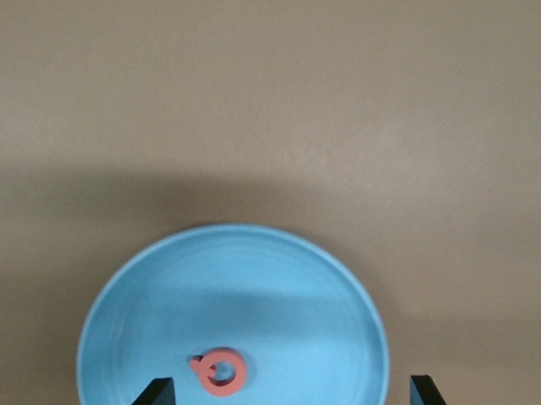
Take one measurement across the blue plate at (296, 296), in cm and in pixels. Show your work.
Physical span ≈ 19.5 cm
Opposite edges: (77, 353), (387, 353)
Span in the image = 387 - 77 = 310 px
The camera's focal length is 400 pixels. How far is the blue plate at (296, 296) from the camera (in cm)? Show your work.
Distance from the camera = focal length × physical span / span in the image = 400 × 19.5 / 310 = 25.2 cm
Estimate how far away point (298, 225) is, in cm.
27.0
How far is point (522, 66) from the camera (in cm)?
26.9
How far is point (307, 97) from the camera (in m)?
0.260
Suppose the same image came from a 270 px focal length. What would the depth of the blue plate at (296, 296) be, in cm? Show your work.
Distance from the camera = focal length × physical span / span in the image = 270 × 19.5 / 310 = 17.0 cm
